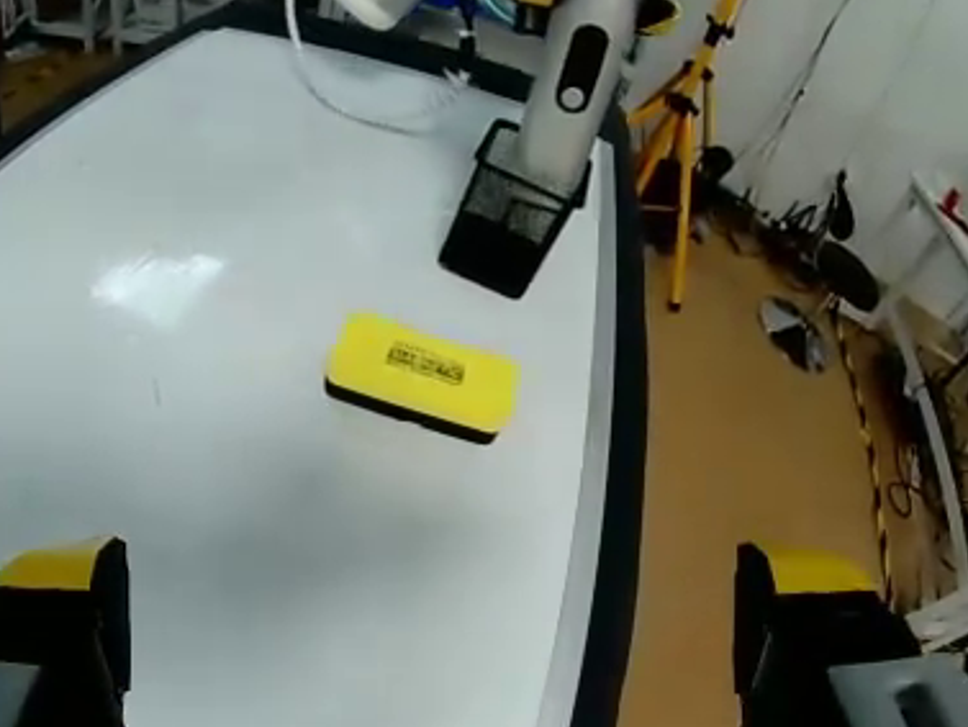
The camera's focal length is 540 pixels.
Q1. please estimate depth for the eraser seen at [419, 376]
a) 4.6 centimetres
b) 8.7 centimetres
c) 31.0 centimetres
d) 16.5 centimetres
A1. c

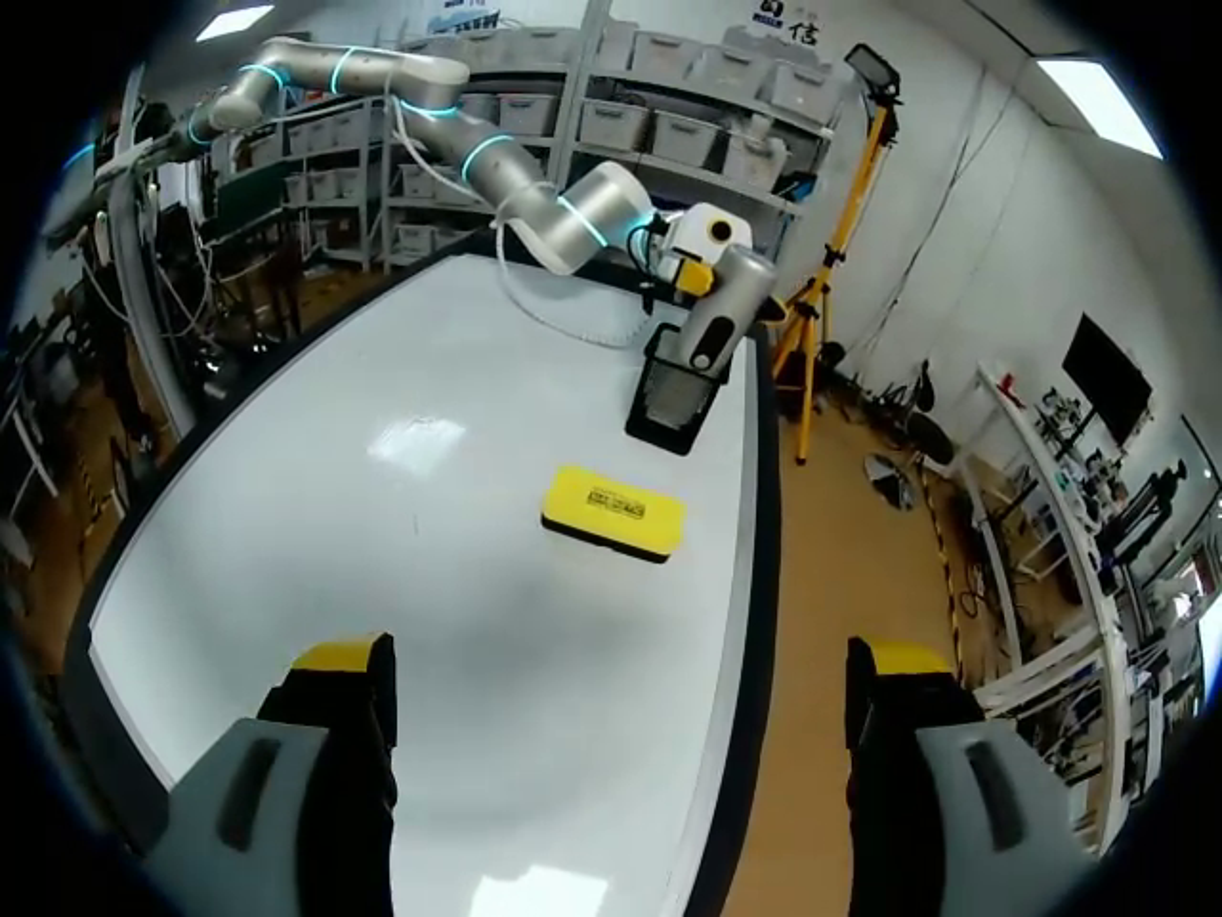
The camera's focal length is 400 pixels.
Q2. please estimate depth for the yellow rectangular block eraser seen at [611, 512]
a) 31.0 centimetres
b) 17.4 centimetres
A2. a

